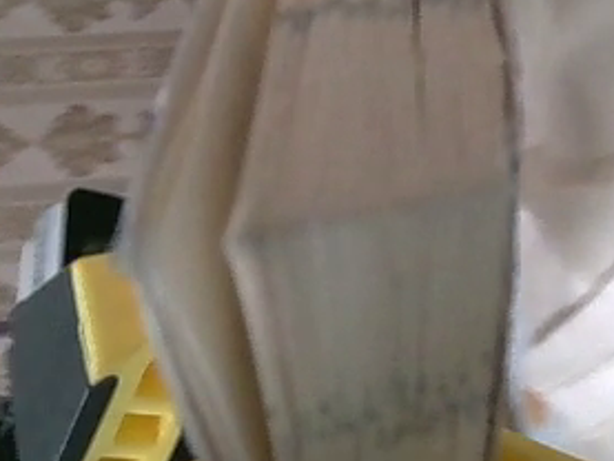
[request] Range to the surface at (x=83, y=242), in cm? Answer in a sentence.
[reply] From the viewpoint of this photo, the surface at (x=83, y=242) is 28.4 centimeters away.
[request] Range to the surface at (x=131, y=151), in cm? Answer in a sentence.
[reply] From the viewpoint of this photo, the surface at (x=131, y=151) is 78.9 centimeters away.
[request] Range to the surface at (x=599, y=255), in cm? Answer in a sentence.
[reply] From the viewpoint of this photo, the surface at (x=599, y=255) is 29.7 centimeters away.
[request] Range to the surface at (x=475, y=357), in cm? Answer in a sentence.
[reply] From the viewpoint of this photo, the surface at (x=475, y=357) is 5.6 centimeters away.
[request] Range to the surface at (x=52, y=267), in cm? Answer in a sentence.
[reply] From the viewpoint of this photo, the surface at (x=52, y=267) is 28.5 centimeters away.
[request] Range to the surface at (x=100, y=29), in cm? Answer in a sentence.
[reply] From the viewpoint of this photo, the surface at (x=100, y=29) is 80.8 centimeters away.
